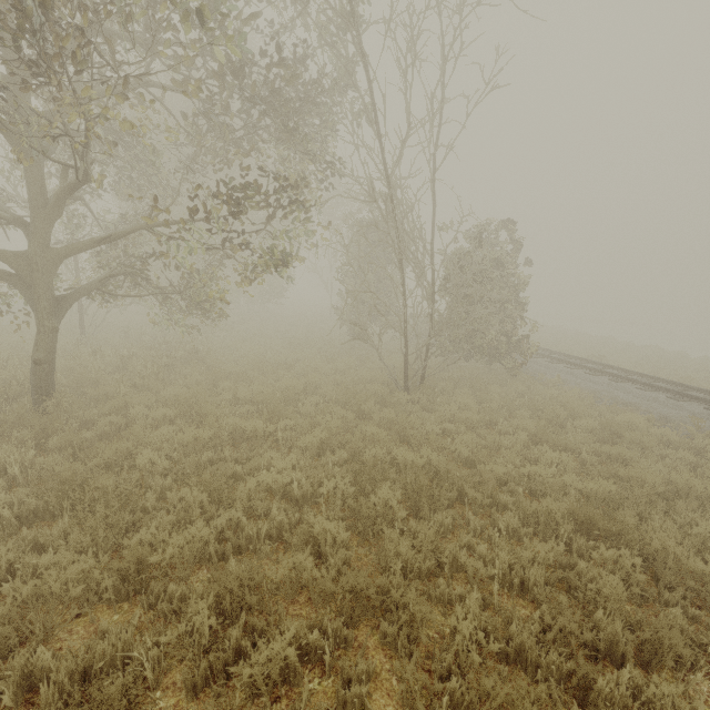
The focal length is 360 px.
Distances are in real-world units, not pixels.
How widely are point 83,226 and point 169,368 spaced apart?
5150 millimetres

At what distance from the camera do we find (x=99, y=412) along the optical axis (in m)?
7.63

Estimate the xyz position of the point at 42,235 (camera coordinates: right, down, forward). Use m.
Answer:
(-6.08, -2.32, 6.91)

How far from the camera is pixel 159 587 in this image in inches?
147

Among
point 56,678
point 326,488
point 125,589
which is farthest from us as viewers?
point 326,488

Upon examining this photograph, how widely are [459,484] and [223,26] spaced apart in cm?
862

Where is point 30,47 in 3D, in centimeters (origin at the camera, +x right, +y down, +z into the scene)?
(-391, -371, 428)

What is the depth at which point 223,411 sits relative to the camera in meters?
7.70

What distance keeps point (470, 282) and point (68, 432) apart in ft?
33.0

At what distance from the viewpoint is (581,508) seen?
501 centimetres

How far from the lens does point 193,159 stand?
7.96m

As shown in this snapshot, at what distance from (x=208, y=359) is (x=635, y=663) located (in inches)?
500

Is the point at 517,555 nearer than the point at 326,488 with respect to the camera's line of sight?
Yes

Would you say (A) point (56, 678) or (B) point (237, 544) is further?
(B) point (237, 544)

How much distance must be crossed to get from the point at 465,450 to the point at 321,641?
478 centimetres

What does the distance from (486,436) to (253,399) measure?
5798mm

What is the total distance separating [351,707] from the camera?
2920 mm

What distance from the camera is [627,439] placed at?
8.40 meters

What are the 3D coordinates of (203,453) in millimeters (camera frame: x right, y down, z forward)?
(-2683, 1739, 6289)

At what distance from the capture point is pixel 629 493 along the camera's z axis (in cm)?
605

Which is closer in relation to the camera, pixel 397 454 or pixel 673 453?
pixel 397 454

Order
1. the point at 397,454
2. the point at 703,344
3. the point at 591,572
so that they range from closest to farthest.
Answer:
the point at 591,572, the point at 397,454, the point at 703,344

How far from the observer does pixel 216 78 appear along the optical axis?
6.77 m
